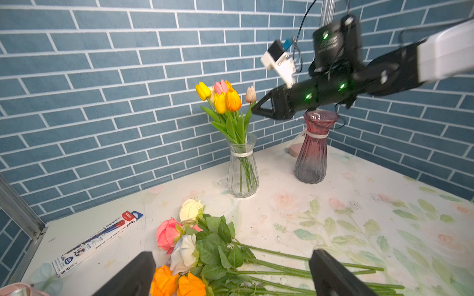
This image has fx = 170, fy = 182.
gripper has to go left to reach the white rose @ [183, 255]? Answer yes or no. Yes.
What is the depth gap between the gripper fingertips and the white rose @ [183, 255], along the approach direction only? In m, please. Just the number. 0.14
